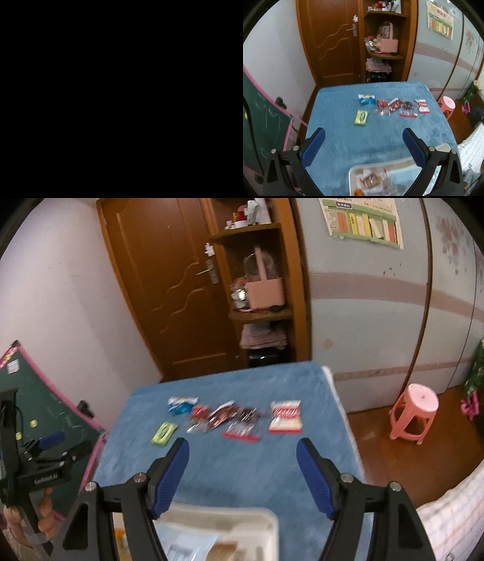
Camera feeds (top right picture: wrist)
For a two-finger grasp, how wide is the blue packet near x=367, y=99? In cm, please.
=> Measured across, the blue packet near x=367, y=99 comes to 4.3 cm.
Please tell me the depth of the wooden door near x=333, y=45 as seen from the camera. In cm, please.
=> The wooden door near x=333, y=45 is at a depth of 107.8 cm.
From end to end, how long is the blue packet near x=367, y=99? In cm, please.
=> Based on the photo, the length of the blue packet near x=367, y=99 is estimated at 7.9 cm.
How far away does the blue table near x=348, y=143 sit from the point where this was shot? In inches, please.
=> In this image, the depth of the blue table near x=348, y=143 is roughly 11.8 in.
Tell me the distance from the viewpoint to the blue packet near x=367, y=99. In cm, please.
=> In this image, the depth of the blue packet near x=367, y=99 is roughly 40.5 cm.
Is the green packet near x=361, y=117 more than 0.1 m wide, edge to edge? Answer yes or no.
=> no
